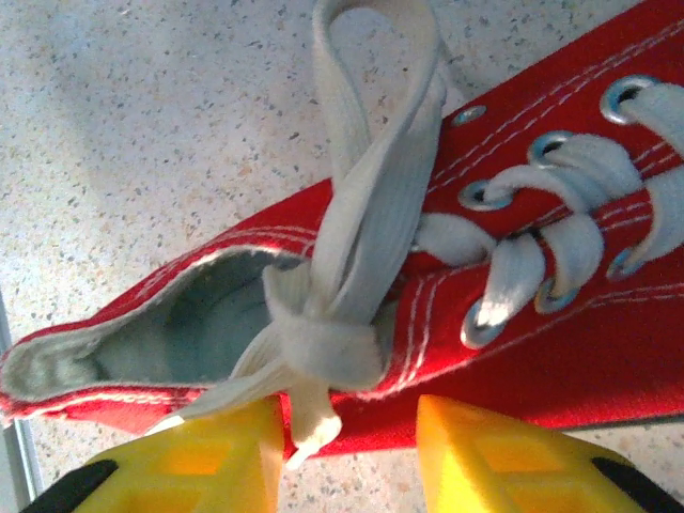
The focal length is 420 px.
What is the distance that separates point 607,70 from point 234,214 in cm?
12.8

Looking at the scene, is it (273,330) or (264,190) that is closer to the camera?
(273,330)

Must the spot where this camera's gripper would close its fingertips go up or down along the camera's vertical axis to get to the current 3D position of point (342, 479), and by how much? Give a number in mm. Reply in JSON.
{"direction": "down", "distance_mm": 36}

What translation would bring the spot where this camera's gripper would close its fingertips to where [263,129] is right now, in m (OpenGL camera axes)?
(-0.033, 0.086, -0.071)

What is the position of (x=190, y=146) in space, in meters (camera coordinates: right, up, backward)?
(-0.065, 0.049, -0.179)

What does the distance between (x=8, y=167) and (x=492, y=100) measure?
267mm

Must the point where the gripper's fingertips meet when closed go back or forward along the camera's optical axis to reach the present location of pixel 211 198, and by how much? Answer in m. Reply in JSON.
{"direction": "forward", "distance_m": 0.078}

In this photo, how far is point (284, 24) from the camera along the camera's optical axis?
16.5 centimetres

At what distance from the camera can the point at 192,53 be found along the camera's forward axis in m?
0.18

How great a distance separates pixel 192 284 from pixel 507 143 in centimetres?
7.0

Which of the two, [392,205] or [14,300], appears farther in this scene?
[14,300]

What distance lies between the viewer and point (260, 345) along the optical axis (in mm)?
72

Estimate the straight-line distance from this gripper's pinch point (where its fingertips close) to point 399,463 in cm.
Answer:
4.8

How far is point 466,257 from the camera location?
0.07 metres

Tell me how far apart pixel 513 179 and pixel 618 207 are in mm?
17

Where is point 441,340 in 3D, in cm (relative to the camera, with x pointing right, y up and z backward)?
(1.6, -1.3, -6.6)

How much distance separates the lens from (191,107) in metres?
0.18

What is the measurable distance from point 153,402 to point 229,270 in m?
0.03

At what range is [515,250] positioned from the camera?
64mm

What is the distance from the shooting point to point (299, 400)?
7.5cm

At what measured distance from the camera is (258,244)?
81 mm

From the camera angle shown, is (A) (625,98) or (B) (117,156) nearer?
(A) (625,98)

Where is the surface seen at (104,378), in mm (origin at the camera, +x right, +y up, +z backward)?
(-53, -26, -91)

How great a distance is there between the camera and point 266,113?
6.46 inches

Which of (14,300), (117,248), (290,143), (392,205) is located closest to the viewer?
(392,205)

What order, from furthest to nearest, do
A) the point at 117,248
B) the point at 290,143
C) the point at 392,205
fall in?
the point at 117,248 → the point at 290,143 → the point at 392,205

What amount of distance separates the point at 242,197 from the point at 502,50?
10.4cm
